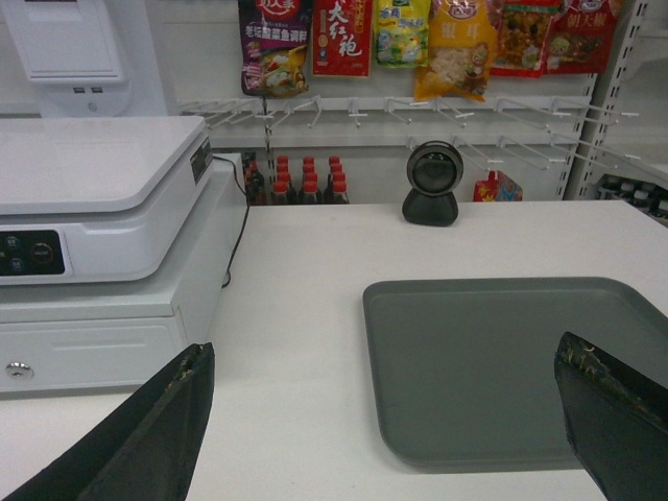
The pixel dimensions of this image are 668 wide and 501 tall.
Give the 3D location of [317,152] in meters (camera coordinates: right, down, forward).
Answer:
(-0.072, -0.291, 1.155)

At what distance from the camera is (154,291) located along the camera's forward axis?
35.6 centimetres

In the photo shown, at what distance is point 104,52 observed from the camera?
1.783 feet

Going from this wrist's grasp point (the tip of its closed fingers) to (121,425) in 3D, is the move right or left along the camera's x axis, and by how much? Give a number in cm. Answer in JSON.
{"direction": "left", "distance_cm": 4.7}

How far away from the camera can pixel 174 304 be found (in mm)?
355

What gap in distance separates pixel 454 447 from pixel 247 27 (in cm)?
97.8

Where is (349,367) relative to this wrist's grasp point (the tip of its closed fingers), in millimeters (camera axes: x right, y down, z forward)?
(-4, 87, 330)

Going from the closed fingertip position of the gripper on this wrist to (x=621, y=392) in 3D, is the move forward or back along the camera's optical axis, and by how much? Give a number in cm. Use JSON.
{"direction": "back", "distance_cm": 2.0}

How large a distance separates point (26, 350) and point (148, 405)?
14.33 inches

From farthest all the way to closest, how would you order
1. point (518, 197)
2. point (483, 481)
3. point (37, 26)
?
1. point (518, 197)
2. point (37, 26)
3. point (483, 481)

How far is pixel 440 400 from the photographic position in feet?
1.284

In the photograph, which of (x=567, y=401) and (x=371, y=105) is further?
(x=371, y=105)

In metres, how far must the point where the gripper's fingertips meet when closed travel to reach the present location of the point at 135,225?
0.292

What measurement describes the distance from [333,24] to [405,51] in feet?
0.589

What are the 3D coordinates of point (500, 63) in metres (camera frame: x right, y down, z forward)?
(0.385, -0.486, 1.045)

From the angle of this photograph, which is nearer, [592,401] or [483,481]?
[592,401]

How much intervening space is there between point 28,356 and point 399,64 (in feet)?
3.137

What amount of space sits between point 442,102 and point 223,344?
0.895 m

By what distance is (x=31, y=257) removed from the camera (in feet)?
1.050

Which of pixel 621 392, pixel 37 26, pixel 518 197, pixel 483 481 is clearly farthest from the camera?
pixel 518 197

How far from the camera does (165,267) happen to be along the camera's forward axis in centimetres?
38.6

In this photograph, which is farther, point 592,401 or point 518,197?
point 518,197

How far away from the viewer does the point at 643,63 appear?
1073mm

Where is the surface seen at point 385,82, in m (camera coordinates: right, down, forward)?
(0.105, -0.451, 1.080)

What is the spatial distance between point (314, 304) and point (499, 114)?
2.902 ft

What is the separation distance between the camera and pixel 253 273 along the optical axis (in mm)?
580

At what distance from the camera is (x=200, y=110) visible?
107.3 cm
